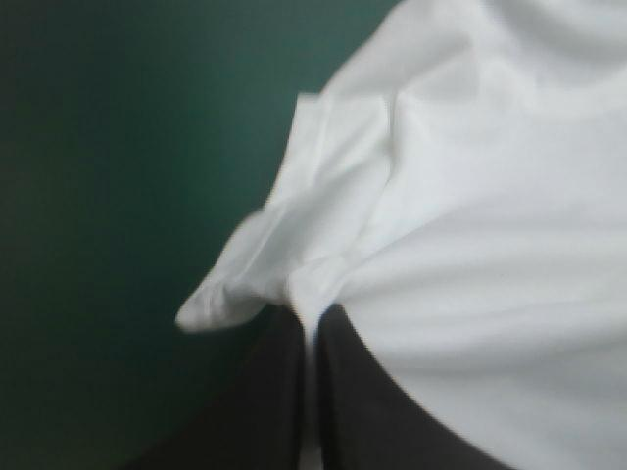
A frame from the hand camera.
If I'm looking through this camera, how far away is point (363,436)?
6.5cm
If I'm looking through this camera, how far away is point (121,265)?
28.5cm
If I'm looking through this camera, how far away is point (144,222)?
29.3cm
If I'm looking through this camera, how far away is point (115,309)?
27.7cm
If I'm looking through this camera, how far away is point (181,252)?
28.7cm
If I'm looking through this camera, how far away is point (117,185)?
29.9cm
